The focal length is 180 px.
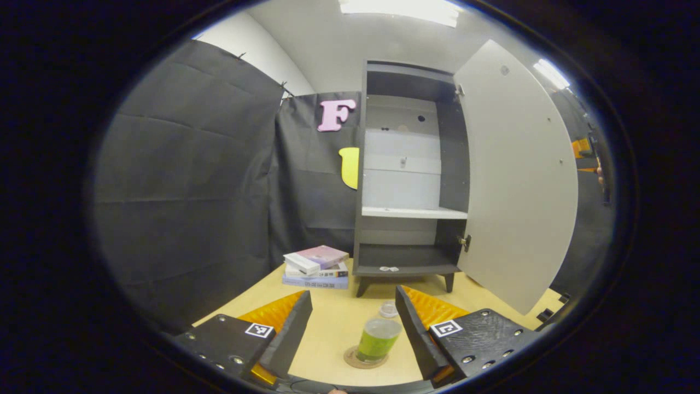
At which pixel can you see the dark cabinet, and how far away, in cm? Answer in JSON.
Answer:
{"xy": [410, 180], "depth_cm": 79.0}

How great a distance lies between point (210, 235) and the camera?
27.09 inches

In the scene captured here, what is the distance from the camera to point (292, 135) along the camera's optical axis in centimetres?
119.1

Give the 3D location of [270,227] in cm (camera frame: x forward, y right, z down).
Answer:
(112.8, -56.4, 23.8)

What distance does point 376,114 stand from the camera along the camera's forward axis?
2.573ft

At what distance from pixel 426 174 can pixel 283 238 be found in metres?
1.021

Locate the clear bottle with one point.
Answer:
(377,338)

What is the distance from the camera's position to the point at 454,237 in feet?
1.885

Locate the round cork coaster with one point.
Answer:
[355,361]

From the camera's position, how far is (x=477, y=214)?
438 mm

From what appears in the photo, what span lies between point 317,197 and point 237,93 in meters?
0.997

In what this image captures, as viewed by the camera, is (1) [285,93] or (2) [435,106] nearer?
(2) [435,106]

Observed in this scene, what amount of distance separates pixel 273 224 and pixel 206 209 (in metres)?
0.512

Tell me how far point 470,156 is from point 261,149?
1246 mm

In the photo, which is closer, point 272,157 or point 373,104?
point 373,104

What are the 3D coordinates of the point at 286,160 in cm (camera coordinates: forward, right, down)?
(114.8, -45.2, -30.5)

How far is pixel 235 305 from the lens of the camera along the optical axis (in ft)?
1.213

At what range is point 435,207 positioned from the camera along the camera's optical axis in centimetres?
78.6

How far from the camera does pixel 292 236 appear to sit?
1.142 m

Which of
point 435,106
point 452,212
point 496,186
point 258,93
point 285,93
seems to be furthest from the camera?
point 285,93
